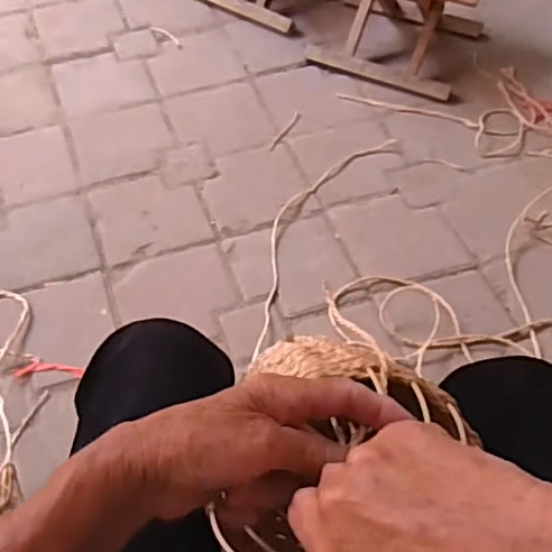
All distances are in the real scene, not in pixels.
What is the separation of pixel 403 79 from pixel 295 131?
0.278 m

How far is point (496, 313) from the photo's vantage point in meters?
1.176

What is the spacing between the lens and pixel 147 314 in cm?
111.4

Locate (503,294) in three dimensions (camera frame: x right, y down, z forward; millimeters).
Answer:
(388, 34, 1203)

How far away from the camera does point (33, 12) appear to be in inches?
65.21

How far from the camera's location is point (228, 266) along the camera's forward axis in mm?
1188

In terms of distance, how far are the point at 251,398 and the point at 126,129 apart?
1.167 metres

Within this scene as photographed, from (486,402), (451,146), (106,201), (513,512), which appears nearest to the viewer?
(513,512)

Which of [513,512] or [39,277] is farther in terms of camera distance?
[39,277]

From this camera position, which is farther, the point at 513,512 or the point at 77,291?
the point at 77,291

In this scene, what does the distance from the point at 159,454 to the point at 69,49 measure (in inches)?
58.41

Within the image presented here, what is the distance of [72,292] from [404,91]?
2.747ft

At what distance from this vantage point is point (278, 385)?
0.346m

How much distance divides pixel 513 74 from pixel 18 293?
1.165 metres

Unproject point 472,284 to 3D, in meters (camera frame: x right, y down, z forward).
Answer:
(0.337, 0.017, 1.203)

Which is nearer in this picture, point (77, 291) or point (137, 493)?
point (137, 493)

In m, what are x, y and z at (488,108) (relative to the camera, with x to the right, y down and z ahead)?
(0.442, -0.347, 1.494)

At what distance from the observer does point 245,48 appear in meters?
1.598

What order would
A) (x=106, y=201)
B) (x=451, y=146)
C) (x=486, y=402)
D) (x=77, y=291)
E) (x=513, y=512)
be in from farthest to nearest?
(x=451, y=146) → (x=106, y=201) → (x=77, y=291) → (x=486, y=402) → (x=513, y=512)

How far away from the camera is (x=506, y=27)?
5.639ft

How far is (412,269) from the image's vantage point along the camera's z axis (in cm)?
120.5

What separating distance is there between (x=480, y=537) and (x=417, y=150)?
1.239 m

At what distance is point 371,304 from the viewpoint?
1140mm
